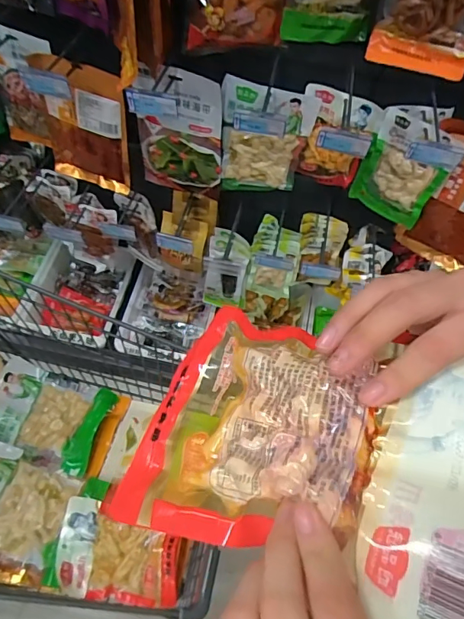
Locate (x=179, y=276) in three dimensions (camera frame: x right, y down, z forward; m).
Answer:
(-0.142, -0.090, 1.260)

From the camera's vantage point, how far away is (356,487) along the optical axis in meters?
0.223

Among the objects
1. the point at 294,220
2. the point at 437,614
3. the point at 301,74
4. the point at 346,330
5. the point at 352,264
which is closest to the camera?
the point at 437,614

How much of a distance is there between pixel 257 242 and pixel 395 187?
336 millimetres

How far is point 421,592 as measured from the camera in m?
0.192

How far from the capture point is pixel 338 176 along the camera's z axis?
1.026m

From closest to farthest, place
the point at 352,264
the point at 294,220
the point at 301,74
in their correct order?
the point at 301,74 → the point at 352,264 → the point at 294,220

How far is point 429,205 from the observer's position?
93.9 cm

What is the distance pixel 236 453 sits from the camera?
25.5cm

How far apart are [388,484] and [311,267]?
33.11 inches

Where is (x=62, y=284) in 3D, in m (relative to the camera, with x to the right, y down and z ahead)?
(-0.534, -0.078, 1.469)

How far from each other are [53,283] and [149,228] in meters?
0.456

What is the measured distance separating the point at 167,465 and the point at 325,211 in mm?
1102

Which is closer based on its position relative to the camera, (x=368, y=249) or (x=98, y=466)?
(x=98, y=466)

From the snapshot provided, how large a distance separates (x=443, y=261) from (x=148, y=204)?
699 millimetres

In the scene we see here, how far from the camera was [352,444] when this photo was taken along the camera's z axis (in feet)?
0.762

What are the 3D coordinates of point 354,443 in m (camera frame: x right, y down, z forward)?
(0.061, 0.067, 0.232)

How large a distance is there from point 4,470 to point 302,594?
2.827ft

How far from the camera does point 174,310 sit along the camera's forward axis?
56.60 inches

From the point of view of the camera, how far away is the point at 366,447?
232 mm

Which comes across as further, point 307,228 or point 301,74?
point 307,228

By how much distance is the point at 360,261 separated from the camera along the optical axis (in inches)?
43.54

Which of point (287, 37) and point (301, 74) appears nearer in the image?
point (287, 37)
